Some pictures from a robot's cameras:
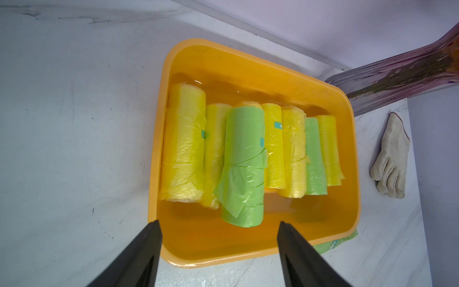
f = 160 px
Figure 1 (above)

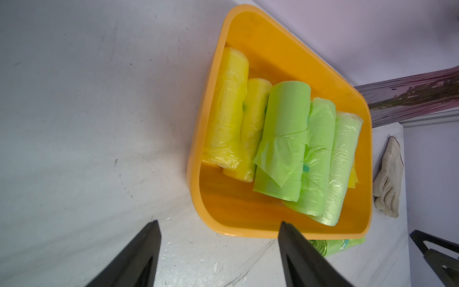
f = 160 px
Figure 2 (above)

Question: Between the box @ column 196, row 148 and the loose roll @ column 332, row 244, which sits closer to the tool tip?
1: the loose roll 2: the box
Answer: 2

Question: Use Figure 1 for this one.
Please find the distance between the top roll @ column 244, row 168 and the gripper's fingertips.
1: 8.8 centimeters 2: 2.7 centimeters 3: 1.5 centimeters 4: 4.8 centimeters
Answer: 1

